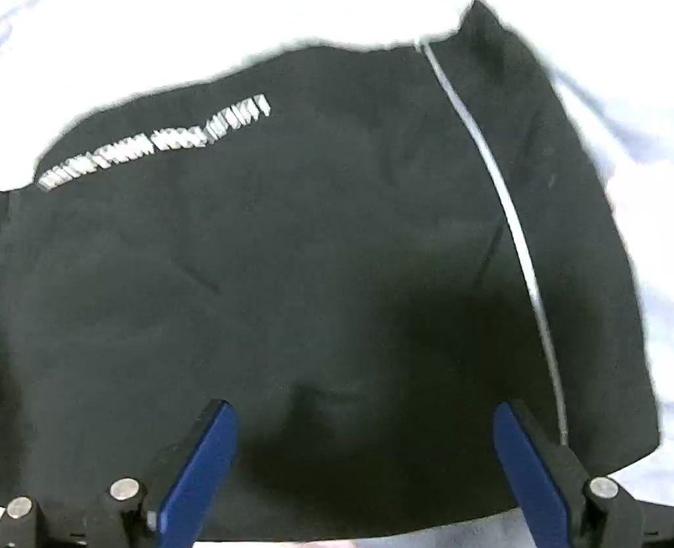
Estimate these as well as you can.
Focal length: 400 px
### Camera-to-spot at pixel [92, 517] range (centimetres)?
6.3

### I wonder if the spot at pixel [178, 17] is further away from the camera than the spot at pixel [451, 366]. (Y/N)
Y

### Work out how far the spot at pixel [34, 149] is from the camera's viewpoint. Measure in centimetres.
30.5

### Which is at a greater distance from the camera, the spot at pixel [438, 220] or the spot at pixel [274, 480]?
spot at pixel [438, 220]

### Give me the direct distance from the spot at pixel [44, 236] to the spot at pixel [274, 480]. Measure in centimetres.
23.6

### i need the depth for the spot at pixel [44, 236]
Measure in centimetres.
23.5

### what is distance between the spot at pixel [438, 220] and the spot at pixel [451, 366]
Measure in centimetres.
7.5

